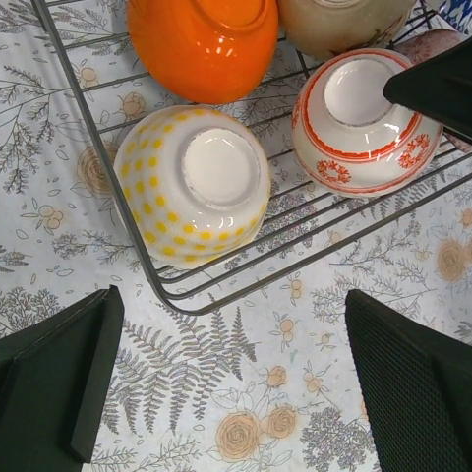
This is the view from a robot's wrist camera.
Want the dish rack at (312, 216) farther from the image centre? Push it from which side, left or right?
left
If the image were rotated by four quarter turns, would the dish rack at (312, 216) sit on the left or right?
right
If this image were projected onto a see-through screen, is the cream-white bowl at (364, 140) on the left or right for viewers on the projector's side?
right
